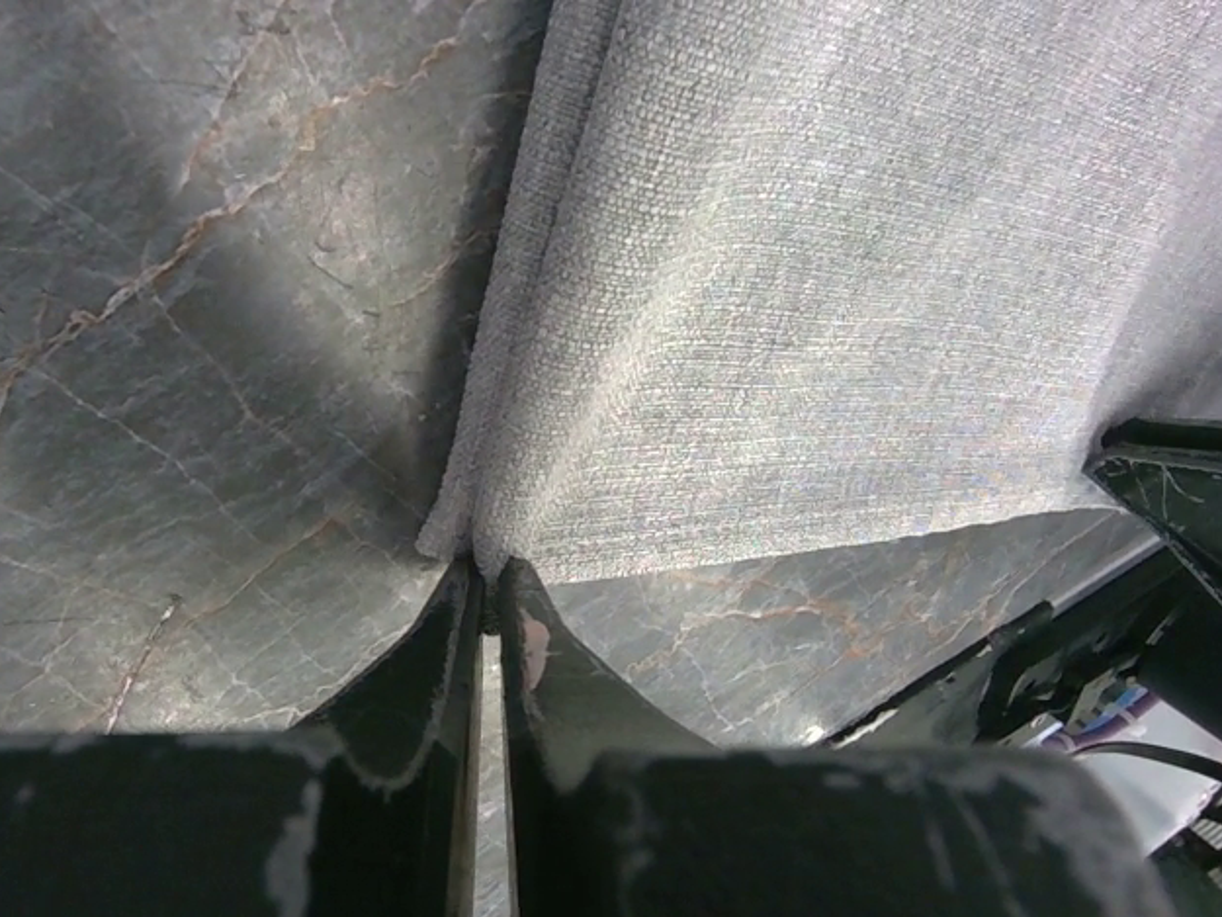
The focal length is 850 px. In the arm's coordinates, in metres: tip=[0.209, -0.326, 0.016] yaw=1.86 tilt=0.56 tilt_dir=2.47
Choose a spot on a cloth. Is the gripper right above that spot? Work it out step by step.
Cloth: at (904, 225)
Spot straight below the gripper: (470, 554)
Gap right in the image ≈ 0.090 m
Gap up in the image ≈ 0.049 m
Image right, in the arm's axes = (cos(yaw), sin(yaw)) = (cos(1.86), sin(1.86)) = (-0.285, 0.958)
Image up, in the arm's axes = (-sin(yaw), cos(yaw)) = (-0.958, -0.285)
Move = gap right · image right + gap up · image up = 0.090 · (-0.285, 0.958) + 0.049 · (-0.958, -0.285) = (-0.073, 0.072) m
Goal = tip + move = (0.209, -0.326) + (-0.073, 0.072) = (0.136, -0.254) m
Distance to move = √((-0.073)² + 0.072²) = 0.103 m
Lined up (within 0.02 m)? 0.103 ≥ 0.02, so no
